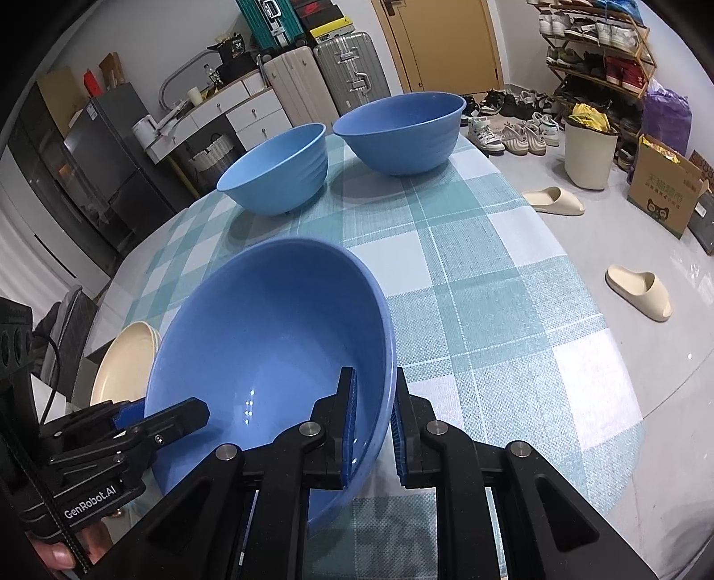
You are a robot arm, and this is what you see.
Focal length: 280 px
Between the checked tablecloth located at column 491, row 277 and point column 363, row 134, the lens is nearest to the checked tablecloth located at column 491, row 277.
Between the tilted blue bowl located at column 268, row 339 and point column 309, row 125, the lens is nearest to the tilted blue bowl located at column 268, row 339.
Between point column 571, row 175 and point column 189, row 118, the lens is nearest to point column 571, row 175.
Between point column 379, row 195 and point column 417, row 542, the lens is nearest to point column 417, row 542.
Point column 206, row 252 appears at a camera distance of 0.384 m.
Going straight from the tilted blue bowl located at column 268, row 339 to the checked tablecloth located at column 491, row 277 covers 0.180 m.
